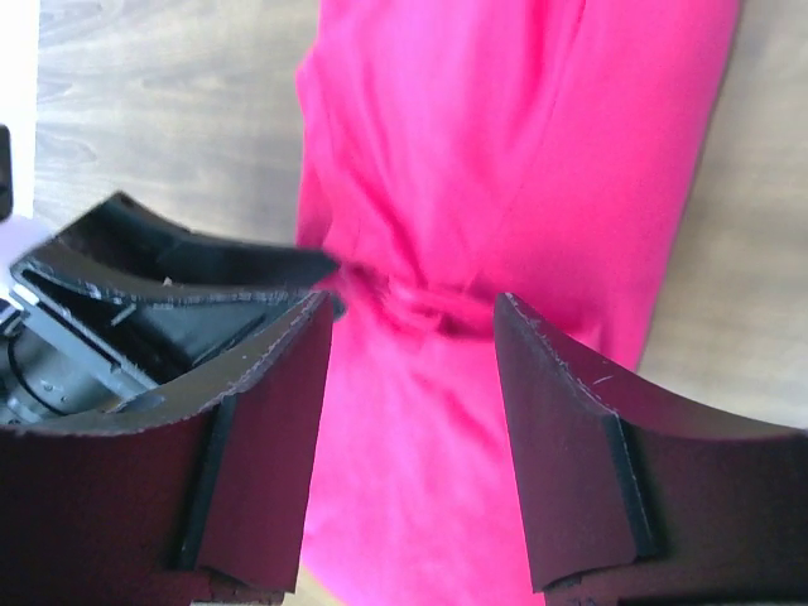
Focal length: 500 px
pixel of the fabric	(410, 309)
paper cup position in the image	Paper cup not found.
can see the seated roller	Nope.
